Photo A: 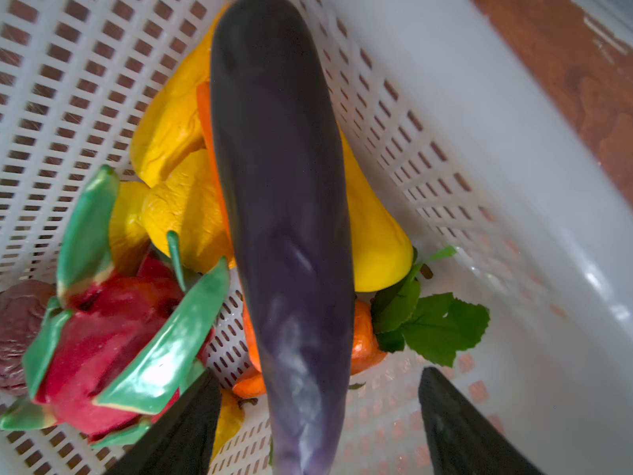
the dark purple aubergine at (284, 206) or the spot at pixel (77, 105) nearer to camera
the dark purple aubergine at (284, 206)
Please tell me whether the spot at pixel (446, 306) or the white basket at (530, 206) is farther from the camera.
the spot at pixel (446, 306)
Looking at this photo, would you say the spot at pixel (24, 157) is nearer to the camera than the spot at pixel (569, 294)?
no
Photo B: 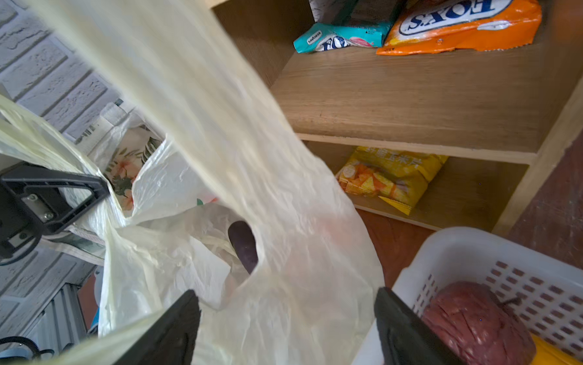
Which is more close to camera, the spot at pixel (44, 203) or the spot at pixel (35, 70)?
the spot at pixel (44, 203)
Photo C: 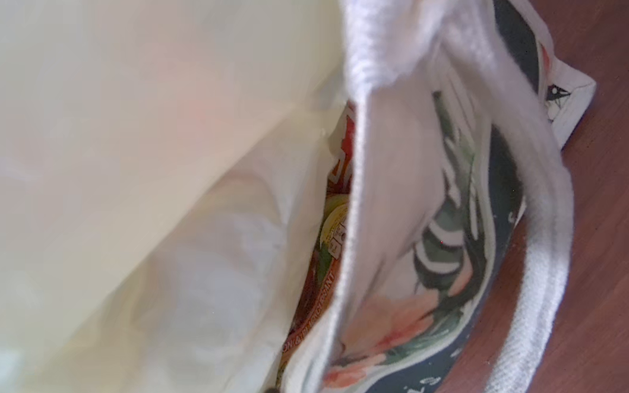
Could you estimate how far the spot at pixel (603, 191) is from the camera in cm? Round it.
about 27 centimetres
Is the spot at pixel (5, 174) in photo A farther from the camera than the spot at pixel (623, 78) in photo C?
no
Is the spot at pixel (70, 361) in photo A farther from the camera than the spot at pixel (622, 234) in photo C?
no
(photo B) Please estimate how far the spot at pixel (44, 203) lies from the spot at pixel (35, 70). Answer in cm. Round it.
about 51 centimetres
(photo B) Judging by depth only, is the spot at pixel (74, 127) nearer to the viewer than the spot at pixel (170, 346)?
no
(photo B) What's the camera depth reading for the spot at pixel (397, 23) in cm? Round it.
about 27 centimetres
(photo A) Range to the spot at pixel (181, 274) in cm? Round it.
about 12 centimetres
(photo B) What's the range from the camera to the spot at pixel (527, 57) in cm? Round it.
about 19 centimetres
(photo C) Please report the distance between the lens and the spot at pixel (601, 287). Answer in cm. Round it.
about 26 centimetres
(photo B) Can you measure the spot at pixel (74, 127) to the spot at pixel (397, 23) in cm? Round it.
about 76 centimetres
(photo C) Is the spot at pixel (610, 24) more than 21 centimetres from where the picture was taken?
yes
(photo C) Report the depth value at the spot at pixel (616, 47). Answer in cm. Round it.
about 28 centimetres
